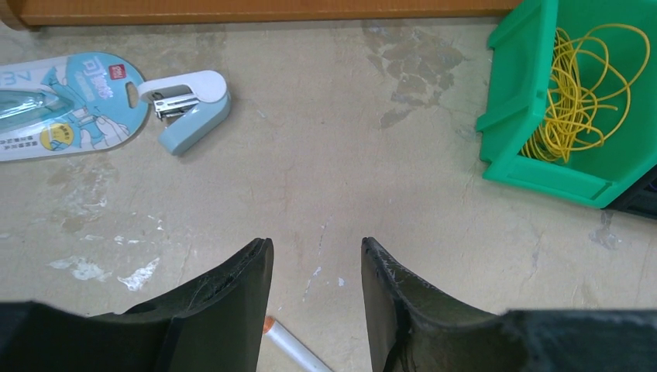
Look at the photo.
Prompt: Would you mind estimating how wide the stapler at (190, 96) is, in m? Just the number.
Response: 0.058

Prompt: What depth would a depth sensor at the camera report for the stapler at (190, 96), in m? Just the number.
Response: 0.254

